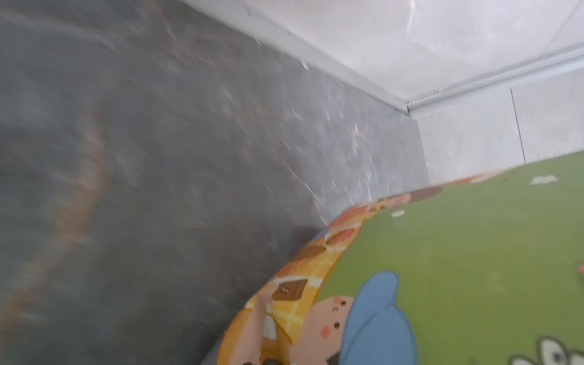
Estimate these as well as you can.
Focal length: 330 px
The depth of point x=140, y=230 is 101 mm.
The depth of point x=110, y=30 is 105 mm.
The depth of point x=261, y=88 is 183 mm.
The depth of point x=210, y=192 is 133 mm.
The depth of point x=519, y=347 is 75 mm.
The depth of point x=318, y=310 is 104 mm.
